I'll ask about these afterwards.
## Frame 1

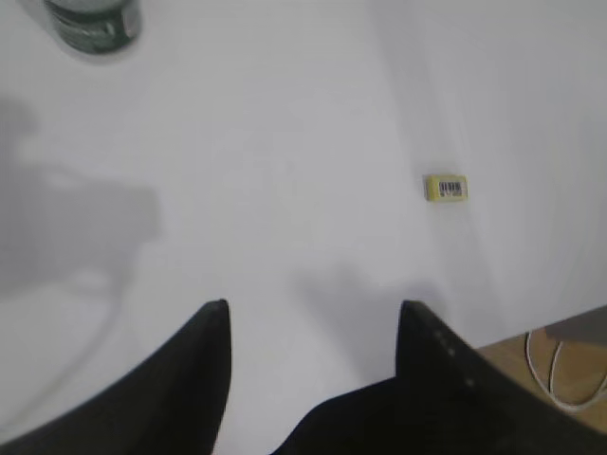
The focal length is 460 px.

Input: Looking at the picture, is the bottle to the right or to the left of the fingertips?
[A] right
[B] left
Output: [B]
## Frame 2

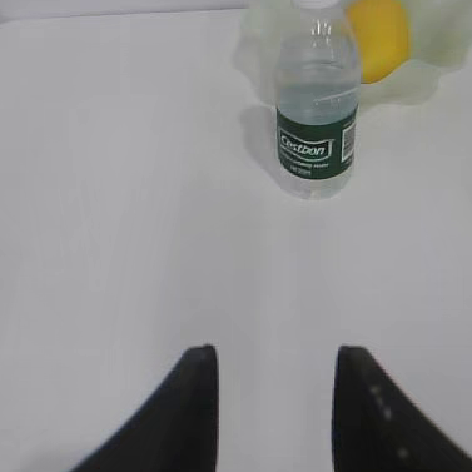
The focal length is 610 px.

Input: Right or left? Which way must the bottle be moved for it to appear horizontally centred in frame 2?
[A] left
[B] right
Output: [A]
